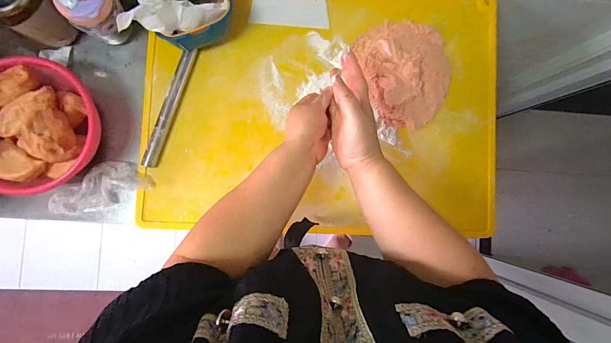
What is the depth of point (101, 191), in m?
0.556
